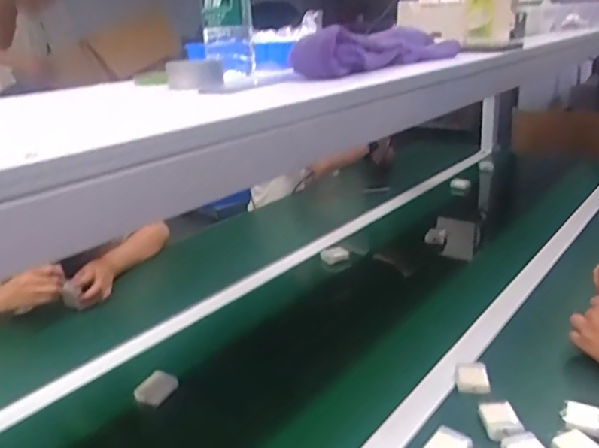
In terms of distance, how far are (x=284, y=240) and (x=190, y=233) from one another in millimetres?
322

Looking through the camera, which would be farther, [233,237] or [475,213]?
[475,213]

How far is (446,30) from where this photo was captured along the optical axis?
43.69 inches

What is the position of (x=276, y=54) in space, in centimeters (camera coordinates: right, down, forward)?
(-3.4, -25.1, 82.0)

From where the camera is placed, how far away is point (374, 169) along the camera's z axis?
1750 millimetres

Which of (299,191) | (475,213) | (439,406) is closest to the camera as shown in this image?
(439,406)

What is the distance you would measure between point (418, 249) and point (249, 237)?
1.845ft

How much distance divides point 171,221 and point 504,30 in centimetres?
115.2

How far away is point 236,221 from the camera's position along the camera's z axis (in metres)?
1.84

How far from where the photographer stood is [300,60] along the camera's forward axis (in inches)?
24.27

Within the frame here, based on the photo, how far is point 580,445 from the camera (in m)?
0.63

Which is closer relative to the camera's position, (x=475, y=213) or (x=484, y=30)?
(x=484, y=30)

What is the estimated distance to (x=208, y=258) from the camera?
1834 mm

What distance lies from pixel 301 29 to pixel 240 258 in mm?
1109

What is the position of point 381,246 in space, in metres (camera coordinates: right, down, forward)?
(0.252, 0.071, 1.706)

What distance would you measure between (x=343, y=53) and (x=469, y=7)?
0.52 m

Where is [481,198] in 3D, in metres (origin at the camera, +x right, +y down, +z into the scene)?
(0.700, -0.097, 2.133)

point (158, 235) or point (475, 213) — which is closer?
point (158, 235)

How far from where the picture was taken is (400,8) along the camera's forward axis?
118.2cm

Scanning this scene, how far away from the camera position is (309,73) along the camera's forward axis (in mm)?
618

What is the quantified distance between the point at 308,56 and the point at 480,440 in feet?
1.57

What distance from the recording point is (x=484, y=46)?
105.3cm

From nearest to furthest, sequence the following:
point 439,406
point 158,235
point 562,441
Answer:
point 562,441
point 439,406
point 158,235
